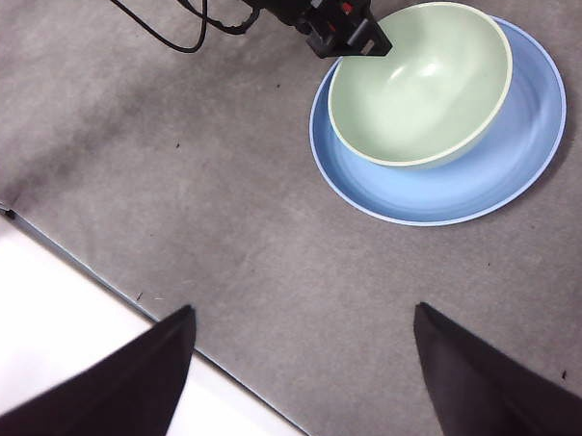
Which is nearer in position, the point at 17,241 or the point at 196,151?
the point at 196,151

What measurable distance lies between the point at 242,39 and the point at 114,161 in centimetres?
19.3

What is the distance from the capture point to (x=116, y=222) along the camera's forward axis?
452 millimetres

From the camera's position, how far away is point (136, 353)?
0.094 meters

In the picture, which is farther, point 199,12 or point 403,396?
point 199,12

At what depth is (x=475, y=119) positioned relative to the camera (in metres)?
0.337

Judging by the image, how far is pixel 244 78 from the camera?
459 millimetres

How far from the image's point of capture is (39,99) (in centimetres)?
55.8

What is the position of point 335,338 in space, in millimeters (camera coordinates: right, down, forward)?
(35, 95, 341)

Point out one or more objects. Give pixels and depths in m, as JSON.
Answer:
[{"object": "bowl", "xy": [417, 81], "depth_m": 0.375}, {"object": "plate", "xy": [451, 191], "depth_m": 0.345}]

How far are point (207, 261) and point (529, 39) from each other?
0.329m

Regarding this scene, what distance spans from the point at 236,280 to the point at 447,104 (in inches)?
9.27

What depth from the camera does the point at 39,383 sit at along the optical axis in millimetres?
417

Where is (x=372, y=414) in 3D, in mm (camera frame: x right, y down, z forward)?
(59, 142, 315)

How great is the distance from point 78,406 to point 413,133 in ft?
1.113

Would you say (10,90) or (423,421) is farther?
(10,90)

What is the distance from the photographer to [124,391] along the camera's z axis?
85 millimetres

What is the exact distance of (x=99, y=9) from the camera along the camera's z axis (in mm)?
582
